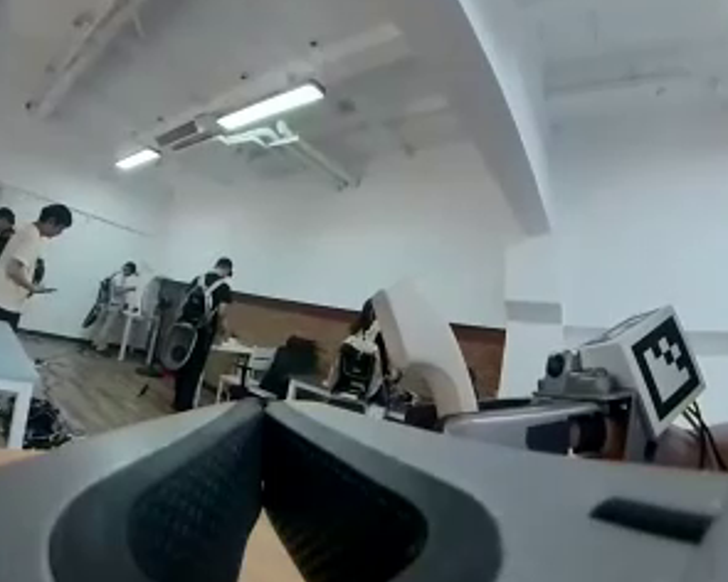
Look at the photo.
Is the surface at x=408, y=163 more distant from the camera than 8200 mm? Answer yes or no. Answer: No.
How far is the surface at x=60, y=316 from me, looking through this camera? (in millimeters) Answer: Approx. 4476 mm.
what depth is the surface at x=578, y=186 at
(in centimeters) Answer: Approx. 292.0 cm.
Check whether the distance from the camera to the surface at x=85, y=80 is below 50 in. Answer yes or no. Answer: No.
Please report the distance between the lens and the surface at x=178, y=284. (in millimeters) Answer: Approx. 5125 mm.
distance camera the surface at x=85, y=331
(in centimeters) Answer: Approx. 479.4 cm.
